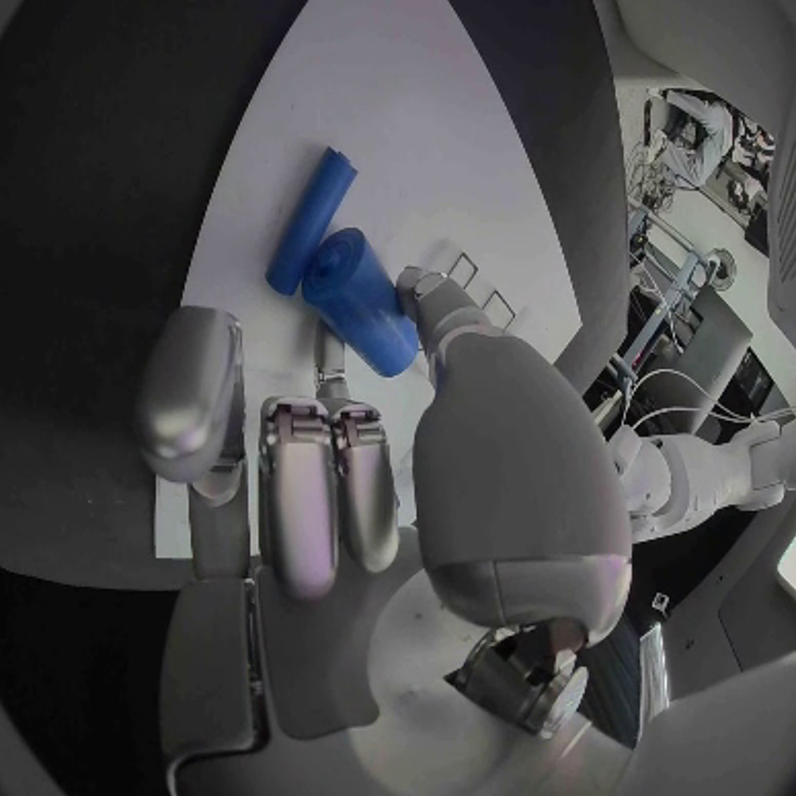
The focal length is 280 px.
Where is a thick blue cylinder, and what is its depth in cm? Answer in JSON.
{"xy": [331, 177], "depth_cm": 9.2}
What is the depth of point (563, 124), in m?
0.137
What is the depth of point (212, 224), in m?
0.089
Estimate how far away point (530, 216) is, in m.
0.170
